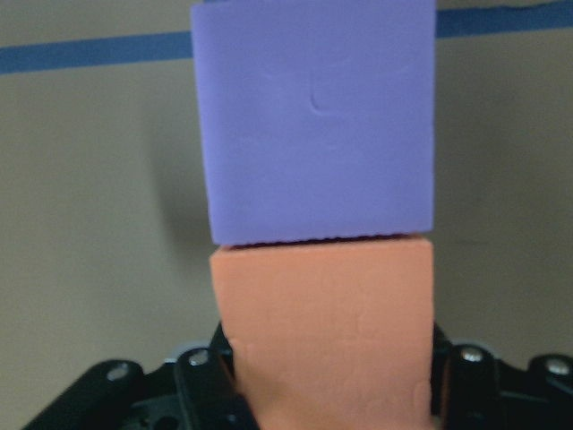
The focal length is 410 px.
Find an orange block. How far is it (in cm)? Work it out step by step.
Position in the image: (324, 332)
Edges: (227, 336), (432, 333)
Size in pixels = √((432 − 227)² + (336 − 333)²) = 205 px
Real size ≈ 5.6 cm
Depth = focal length × real size ÷ size in pixels = 410 × 5.6 ÷ 205 = 11.2 cm
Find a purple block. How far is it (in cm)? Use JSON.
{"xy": [318, 117], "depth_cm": 10.1}
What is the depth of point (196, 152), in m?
0.170
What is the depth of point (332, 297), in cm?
11.1
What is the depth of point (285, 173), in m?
0.104
